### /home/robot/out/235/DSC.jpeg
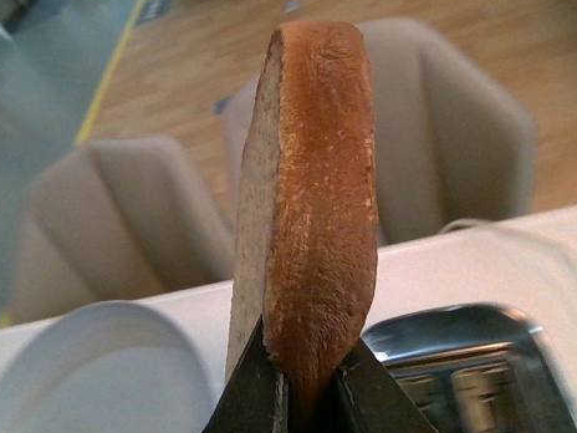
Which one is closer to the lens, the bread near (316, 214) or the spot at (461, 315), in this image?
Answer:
Checking the bread near (316, 214) against the spot at (461, 315), the one with less depth is the bread near (316, 214).
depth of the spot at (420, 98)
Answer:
The camera is separated from the spot at (420, 98) by 0.807 m.
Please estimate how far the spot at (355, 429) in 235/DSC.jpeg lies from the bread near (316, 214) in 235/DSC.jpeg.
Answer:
A string stretched from the spot at (355, 429) in 235/DSC.jpeg to the bread near (316, 214) in 235/DSC.jpeg would measure 0.032 m.
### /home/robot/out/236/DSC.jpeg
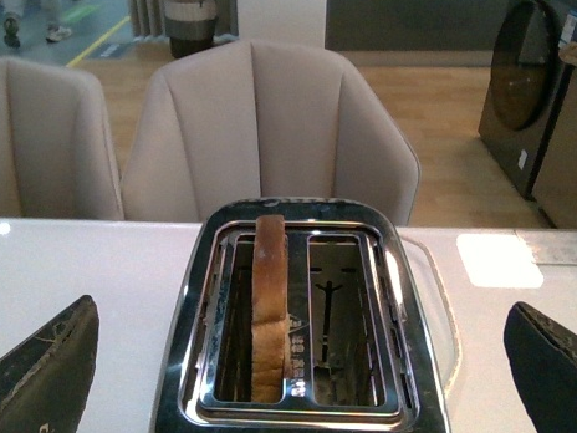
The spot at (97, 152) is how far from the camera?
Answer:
The z-distance from the camera to the spot at (97, 152) is 0.758 m.
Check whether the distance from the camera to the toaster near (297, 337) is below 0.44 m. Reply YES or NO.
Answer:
YES
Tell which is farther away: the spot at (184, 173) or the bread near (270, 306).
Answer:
Comparing the bread near (270, 306) and the spot at (184, 173), the more distant object is the spot at (184, 173).
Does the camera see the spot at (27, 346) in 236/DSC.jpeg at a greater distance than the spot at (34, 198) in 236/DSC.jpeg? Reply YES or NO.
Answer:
NO
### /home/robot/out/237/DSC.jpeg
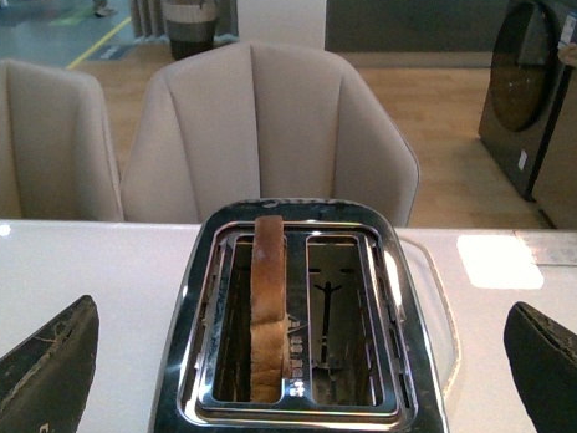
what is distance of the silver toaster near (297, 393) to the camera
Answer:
The silver toaster near (297, 393) lies at roughly 0.258 m from the camera.
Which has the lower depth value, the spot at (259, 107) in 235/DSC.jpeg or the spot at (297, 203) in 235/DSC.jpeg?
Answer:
Looking at the spot at (259, 107) in 235/DSC.jpeg and the spot at (297, 203) in 235/DSC.jpeg, the camera sits closer to the spot at (297, 203) in 235/DSC.jpeg.
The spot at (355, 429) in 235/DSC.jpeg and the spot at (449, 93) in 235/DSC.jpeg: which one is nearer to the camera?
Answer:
The nearer to the camera, of the spot at (355, 429) in 235/DSC.jpeg and the spot at (449, 93) in 235/DSC.jpeg, is the spot at (355, 429) in 235/DSC.jpeg.
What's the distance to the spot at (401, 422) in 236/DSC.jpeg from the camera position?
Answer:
The camera sees the spot at (401, 422) in 236/DSC.jpeg at a depth of 0.245 m.
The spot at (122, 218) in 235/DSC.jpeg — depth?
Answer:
The spot at (122, 218) in 235/DSC.jpeg appears at a camera distance of 0.890 m.
